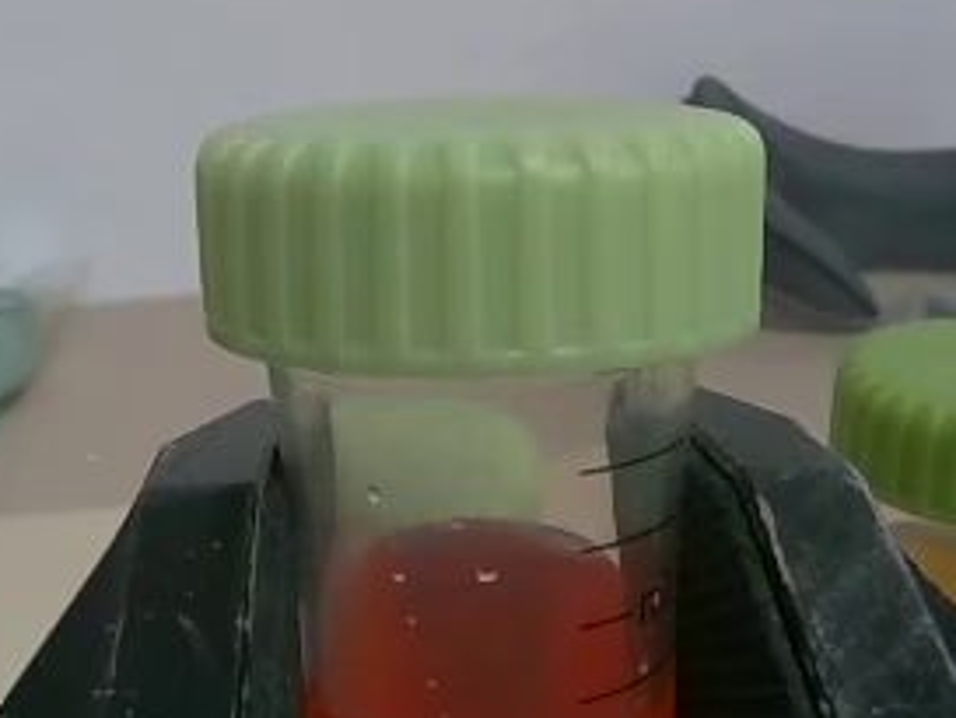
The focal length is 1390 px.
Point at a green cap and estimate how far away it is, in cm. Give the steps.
Location: (421, 239)
Edges: (202, 245), (762, 230)
Span in pixels = sqrt((762 - 202)^2 + (245 - 230)^2) = 560 px
Physical span: about 3.1 cm
Depth = focal length * physical span / span in pixels = 1390 * 3.1 / 560 = 7.7 cm
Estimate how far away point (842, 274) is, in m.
0.481
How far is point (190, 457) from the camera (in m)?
0.085
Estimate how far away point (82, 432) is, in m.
0.453
